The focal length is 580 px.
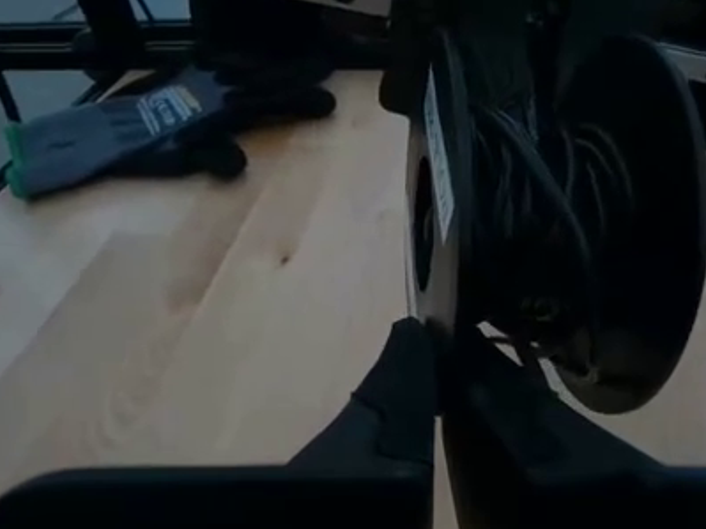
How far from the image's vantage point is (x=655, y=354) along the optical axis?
0.333ft

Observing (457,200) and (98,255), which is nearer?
(457,200)

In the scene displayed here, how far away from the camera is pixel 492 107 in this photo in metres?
0.127

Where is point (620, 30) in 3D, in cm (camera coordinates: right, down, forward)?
(7.1, -6.2, 14.8)

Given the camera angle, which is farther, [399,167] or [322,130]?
[322,130]

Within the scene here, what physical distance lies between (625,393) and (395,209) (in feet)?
0.878

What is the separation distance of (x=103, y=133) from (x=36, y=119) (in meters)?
0.057

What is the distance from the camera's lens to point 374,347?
29.3 cm

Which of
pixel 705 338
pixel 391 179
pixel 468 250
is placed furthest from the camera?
pixel 391 179

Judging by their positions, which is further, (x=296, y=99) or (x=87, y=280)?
(x=296, y=99)

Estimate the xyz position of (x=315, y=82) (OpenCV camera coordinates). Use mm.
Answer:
(-30, -151, 474)

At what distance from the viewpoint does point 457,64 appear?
11.5 cm

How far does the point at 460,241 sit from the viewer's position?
99mm

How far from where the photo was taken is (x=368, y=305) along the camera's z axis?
0.313 meters

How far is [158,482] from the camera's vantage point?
3.6 centimetres

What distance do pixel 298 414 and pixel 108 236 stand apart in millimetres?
198

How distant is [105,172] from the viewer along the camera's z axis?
43.1cm

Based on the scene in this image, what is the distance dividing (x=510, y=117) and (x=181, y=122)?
0.358 metres

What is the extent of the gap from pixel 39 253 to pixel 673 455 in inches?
14.79

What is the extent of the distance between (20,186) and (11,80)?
256mm

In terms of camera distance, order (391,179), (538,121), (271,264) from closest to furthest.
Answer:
(538,121)
(271,264)
(391,179)

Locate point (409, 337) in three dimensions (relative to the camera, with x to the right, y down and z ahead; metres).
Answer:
(0.010, 0.012, 0.098)

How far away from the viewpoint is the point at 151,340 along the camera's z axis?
0.316 meters
